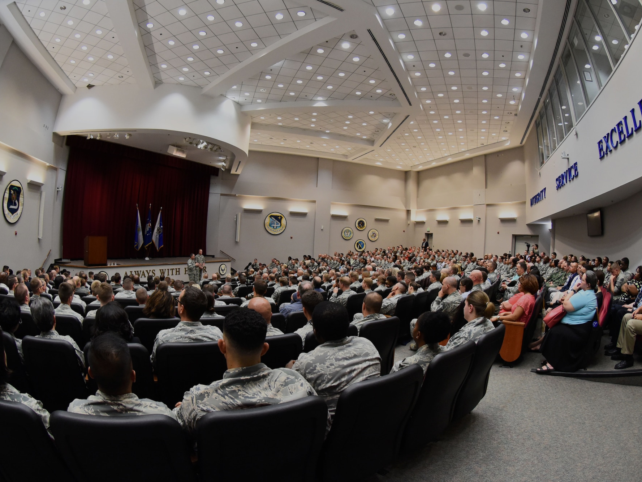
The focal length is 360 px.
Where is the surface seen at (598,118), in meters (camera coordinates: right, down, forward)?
(4.73, -2.08, 6.10)

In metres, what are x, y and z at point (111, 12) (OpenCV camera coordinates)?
(-3.93, -4.28, 6.79)

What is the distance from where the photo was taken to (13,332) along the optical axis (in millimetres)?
2409

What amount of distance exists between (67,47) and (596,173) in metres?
11.5

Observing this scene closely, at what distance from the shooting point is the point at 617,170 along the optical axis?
18.1 ft

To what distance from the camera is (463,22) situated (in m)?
7.03

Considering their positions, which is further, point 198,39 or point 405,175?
point 405,175

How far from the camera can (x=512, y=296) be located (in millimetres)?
4320

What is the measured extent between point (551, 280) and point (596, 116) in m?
3.78

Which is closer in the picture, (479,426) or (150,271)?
(479,426)

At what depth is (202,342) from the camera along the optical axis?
229cm

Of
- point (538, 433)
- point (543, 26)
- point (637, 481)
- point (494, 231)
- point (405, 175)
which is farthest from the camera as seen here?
point (405, 175)

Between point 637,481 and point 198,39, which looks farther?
point 198,39

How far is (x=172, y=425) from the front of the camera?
3.87 feet

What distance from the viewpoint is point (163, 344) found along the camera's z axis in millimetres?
2153

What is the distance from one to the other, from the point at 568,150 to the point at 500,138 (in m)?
7.25

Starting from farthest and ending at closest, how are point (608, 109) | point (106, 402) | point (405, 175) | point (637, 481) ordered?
1. point (405, 175)
2. point (608, 109)
3. point (637, 481)
4. point (106, 402)

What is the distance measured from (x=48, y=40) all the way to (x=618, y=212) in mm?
12937

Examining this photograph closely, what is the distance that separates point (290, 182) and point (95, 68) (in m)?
9.75

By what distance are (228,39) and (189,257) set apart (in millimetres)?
9371

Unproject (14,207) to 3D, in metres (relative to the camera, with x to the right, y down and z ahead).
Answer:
(-7.28, -0.79, 8.64)

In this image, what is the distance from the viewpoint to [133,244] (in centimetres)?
1351

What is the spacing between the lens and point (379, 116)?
12787 millimetres
